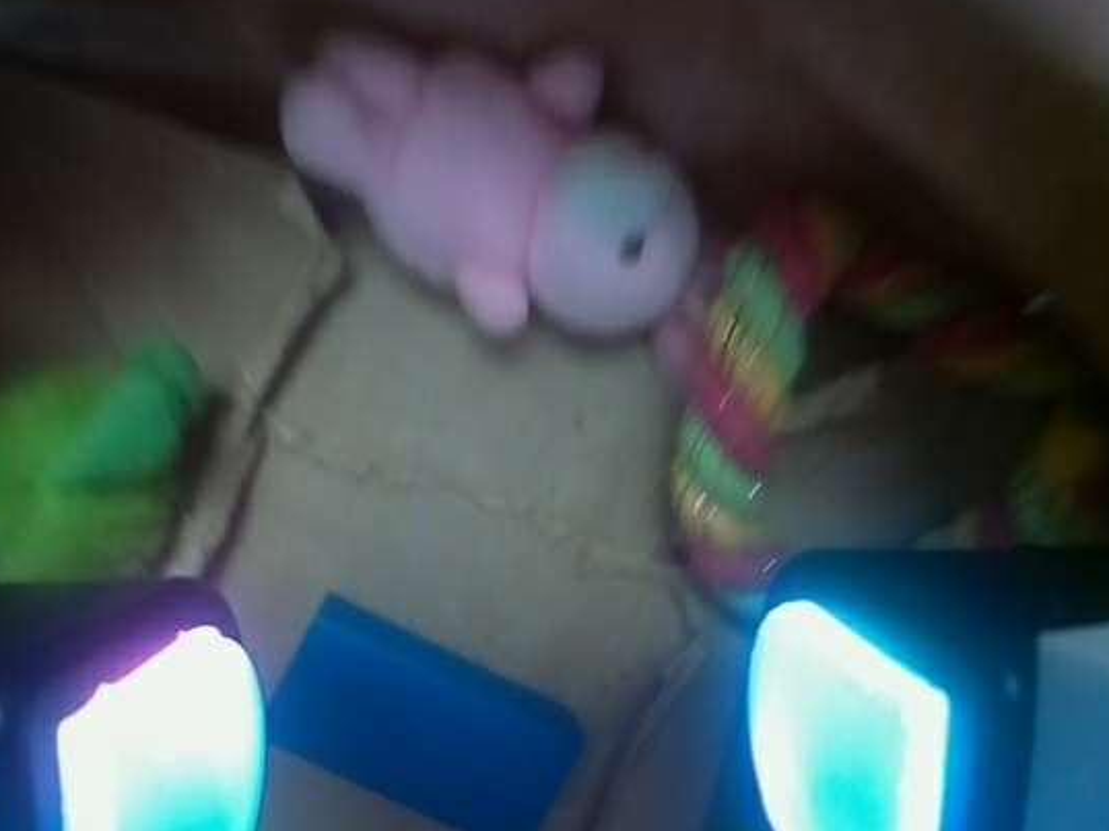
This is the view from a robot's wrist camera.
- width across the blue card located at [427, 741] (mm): 32
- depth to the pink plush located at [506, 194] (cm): 12.3
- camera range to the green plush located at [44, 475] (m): 0.110
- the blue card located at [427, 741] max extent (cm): 6.3
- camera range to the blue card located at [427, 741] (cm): 14.0
